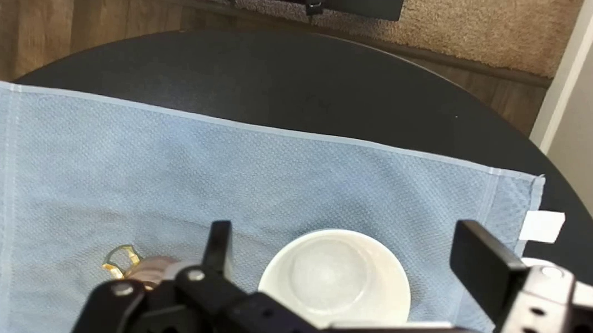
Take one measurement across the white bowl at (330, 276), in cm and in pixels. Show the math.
Actual size ≈ 15.2 cm
Edge pixels: (260, 281), (406, 274)
Size in the image = sqrt((406 - 260)^2 + (281 - 274)^2) = 146 px
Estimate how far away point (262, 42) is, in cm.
43.9
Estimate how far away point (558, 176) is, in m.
0.46
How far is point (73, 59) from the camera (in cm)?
45.4
